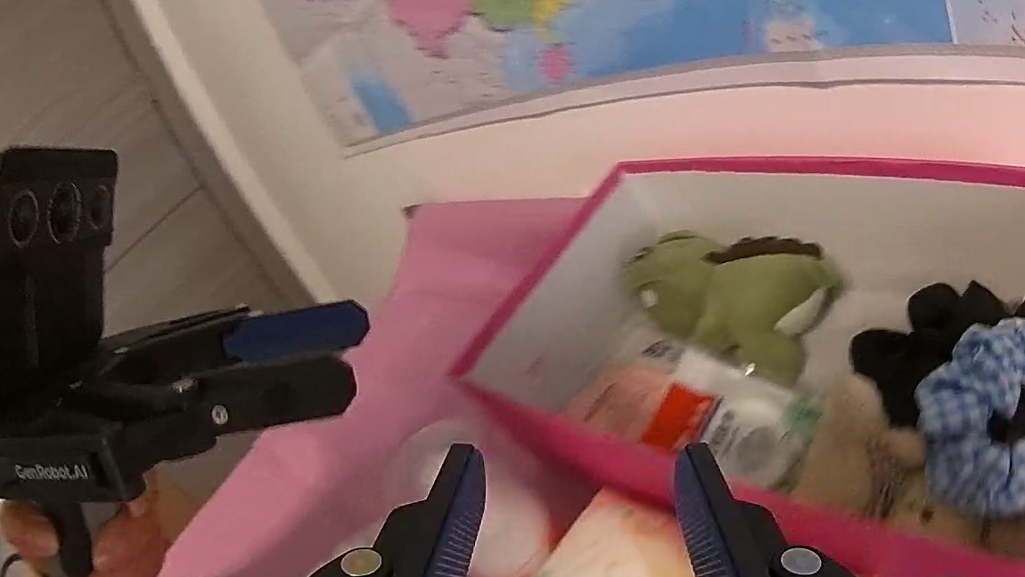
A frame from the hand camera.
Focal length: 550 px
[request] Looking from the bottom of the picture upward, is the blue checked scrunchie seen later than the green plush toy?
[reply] no
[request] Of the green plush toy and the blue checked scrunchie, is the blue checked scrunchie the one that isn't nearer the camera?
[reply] no
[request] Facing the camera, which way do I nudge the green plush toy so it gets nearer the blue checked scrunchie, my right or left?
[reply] left
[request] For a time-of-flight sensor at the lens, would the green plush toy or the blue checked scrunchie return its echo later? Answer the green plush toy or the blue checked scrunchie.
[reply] the green plush toy
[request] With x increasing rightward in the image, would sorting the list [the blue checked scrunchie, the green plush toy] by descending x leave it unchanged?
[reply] yes
